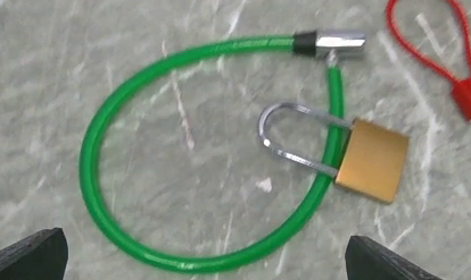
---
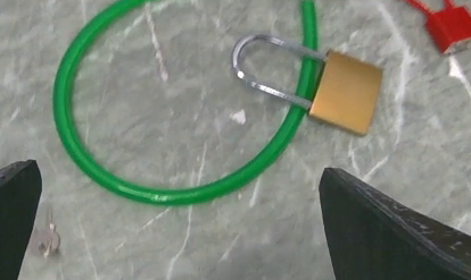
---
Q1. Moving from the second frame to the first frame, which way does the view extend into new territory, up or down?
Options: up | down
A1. up

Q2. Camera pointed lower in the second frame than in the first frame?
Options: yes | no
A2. yes

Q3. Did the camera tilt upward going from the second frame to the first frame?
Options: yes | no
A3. yes

